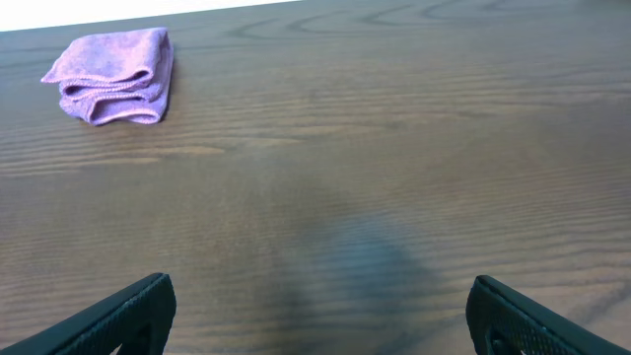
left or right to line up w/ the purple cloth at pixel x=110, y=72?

Left

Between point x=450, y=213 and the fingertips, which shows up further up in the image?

Point x=450, y=213

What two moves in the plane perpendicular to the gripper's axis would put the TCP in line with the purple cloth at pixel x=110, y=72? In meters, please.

0.215 m to the left; 0.026 m up

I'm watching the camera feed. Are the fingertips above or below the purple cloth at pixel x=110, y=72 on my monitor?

Below

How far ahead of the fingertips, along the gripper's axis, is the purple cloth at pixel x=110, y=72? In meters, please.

0.273 m

